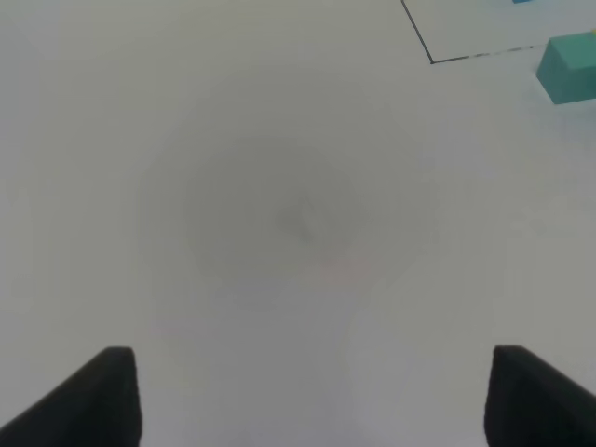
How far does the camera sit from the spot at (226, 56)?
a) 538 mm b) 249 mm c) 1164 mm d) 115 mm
a) 538 mm
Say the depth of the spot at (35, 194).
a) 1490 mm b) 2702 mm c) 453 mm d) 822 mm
c) 453 mm
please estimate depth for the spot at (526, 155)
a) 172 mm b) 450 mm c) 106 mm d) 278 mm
b) 450 mm
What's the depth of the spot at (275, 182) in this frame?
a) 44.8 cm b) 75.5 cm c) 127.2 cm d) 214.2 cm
a) 44.8 cm
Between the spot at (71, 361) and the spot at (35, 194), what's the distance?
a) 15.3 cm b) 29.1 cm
a) 15.3 cm
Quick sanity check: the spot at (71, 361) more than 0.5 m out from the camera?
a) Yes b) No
b) No
